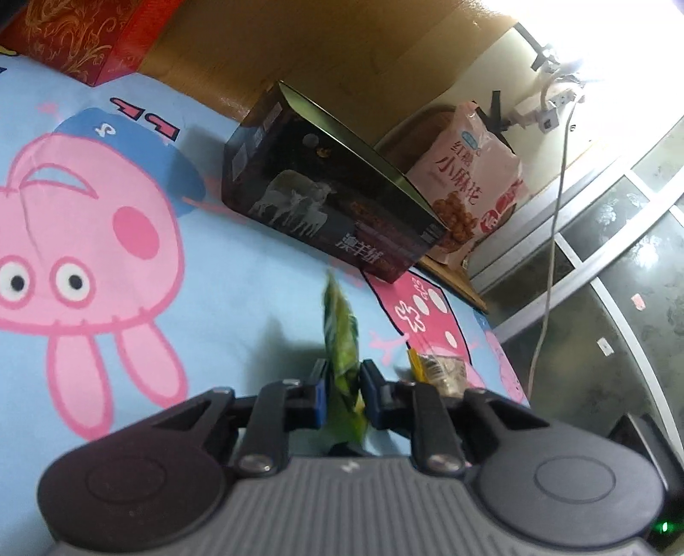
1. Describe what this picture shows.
A black gripper is at a small green and yellow item over a blue cartoon-printed surface, with a dark box, a pink and white bag and a red box further back.
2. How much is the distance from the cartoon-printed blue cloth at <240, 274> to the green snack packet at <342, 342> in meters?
About 0.080 m
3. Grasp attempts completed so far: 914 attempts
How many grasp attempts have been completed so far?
914 grasp attempts have been completed so far.
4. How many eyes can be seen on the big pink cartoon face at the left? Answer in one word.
Two
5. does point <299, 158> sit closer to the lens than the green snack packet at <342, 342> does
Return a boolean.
False
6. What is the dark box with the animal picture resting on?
The dark box is resting on the blue cartoon-printed surface.
